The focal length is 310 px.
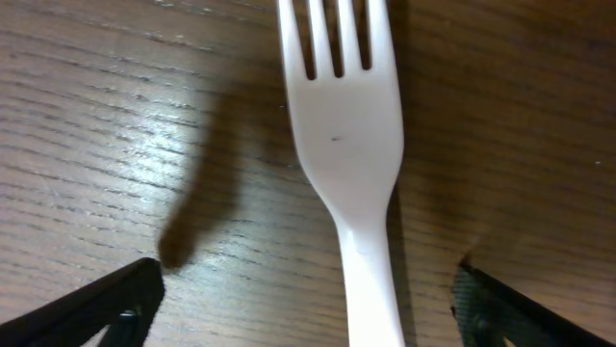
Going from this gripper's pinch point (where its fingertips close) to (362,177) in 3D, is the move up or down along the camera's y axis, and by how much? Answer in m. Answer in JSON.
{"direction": "up", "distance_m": 0.033}

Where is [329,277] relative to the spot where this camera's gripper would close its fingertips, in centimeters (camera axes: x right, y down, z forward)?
(0.8, -0.2, 0.3)

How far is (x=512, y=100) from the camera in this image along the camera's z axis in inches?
2.88

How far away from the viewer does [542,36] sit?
0.067 m

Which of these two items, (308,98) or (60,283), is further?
(60,283)

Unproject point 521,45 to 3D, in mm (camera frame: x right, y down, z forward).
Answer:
(48, -28, 68)

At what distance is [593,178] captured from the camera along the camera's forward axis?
79mm

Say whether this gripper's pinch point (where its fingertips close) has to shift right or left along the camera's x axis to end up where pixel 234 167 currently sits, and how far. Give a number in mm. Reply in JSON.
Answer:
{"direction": "left", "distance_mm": 19}

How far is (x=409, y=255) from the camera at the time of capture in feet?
0.304

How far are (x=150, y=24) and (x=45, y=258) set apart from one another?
86 mm

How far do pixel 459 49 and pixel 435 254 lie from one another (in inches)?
2.23

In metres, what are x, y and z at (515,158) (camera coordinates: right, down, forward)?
(0.053, -0.003, 0.079)

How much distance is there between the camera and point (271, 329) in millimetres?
108

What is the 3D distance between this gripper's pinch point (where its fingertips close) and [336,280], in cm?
1.1

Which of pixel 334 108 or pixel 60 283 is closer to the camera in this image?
pixel 334 108

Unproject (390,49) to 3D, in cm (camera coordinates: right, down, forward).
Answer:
(1.9, -2.7, 6.9)

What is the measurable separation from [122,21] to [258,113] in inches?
1.46

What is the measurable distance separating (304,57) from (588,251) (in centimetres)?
9.6

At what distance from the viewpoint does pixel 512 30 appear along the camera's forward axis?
67mm

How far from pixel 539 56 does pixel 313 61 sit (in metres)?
0.051

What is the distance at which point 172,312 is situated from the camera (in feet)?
0.356

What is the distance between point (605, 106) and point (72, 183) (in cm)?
14.0

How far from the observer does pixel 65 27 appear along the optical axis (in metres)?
0.073

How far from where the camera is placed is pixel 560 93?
0.072 meters

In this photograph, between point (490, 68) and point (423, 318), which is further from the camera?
point (423, 318)
